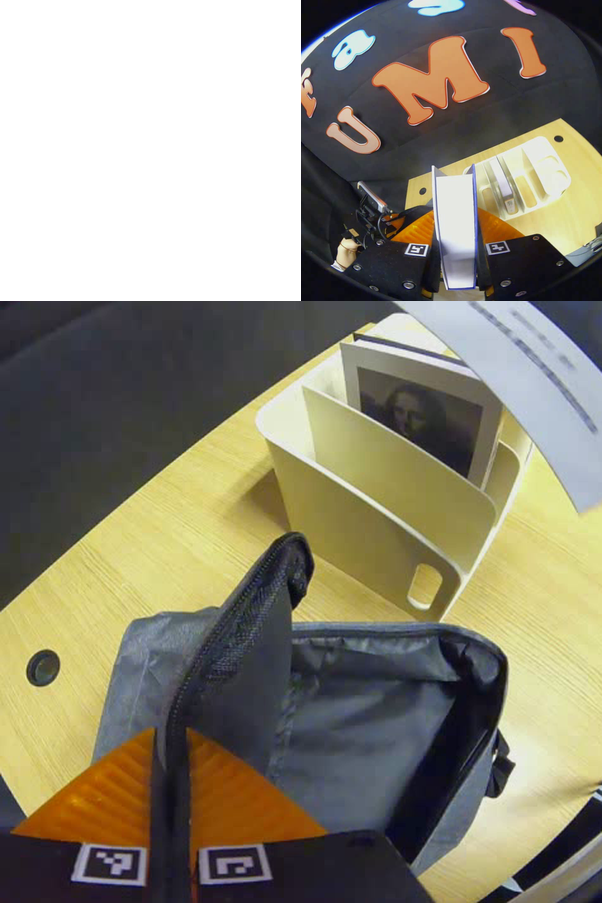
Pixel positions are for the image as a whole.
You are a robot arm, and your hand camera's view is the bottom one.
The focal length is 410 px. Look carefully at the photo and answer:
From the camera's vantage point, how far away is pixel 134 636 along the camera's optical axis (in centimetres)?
43.5

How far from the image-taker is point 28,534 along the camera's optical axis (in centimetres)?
44.6

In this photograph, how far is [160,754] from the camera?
11.9cm

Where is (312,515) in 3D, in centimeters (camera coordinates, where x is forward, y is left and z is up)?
(43.8, -1.6, 10.5)

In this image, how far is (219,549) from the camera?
0.525 m

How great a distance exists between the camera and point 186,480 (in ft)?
1.927

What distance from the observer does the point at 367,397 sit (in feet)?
1.245

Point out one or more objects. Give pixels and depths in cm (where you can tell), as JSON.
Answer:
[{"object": "table", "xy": [568, 614]}, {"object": "schoolbag", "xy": [365, 715], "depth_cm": 38.9}, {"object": "bookshelf", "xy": [377, 500]}]

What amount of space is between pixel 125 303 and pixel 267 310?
28.7 centimetres

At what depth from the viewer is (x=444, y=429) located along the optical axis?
0.350m

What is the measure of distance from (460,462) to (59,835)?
17.08 inches

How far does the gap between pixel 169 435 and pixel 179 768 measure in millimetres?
580

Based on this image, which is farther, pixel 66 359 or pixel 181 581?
pixel 181 581

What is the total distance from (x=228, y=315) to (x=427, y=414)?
35.7cm

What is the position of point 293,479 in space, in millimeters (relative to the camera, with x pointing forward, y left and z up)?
(397, 3, 140)

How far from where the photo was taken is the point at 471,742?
0.356 m

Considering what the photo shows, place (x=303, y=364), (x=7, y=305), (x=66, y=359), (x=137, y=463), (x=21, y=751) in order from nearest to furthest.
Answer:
(x=7, y=305) < (x=66, y=359) < (x=21, y=751) < (x=137, y=463) < (x=303, y=364)

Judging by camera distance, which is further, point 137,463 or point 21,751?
point 137,463
